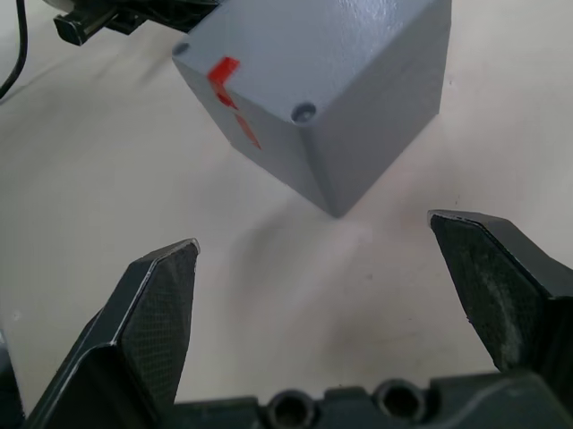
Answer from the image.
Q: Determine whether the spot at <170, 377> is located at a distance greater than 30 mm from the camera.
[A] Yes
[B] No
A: [A] Yes
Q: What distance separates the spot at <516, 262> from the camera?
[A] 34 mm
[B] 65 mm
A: [B] 65 mm
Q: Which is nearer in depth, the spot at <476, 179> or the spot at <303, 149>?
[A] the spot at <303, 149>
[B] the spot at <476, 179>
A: [A] the spot at <303, 149>
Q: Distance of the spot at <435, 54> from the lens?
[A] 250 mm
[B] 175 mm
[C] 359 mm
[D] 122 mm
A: [D] 122 mm
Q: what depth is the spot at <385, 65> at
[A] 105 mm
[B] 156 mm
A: [A] 105 mm
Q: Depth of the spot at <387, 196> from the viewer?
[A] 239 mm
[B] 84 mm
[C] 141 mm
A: [C] 141 mm
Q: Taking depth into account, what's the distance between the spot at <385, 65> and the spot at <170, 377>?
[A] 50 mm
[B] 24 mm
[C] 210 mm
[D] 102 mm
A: [D] 102 mm
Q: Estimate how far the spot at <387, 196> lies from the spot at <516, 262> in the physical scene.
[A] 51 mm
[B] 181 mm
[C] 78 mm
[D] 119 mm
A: [C] 78 mm
